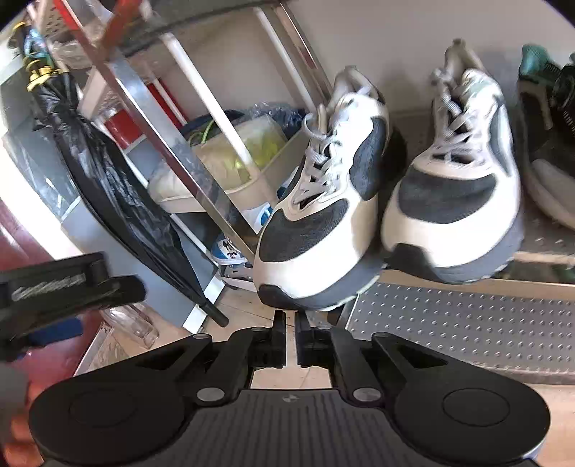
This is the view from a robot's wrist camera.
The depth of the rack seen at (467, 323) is 323 mm.
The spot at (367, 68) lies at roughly 340 mm from the camera.
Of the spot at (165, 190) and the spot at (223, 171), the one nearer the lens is the spot at (223, 171).
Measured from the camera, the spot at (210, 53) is 408 mm away.
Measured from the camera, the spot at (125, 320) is 682 mm away.
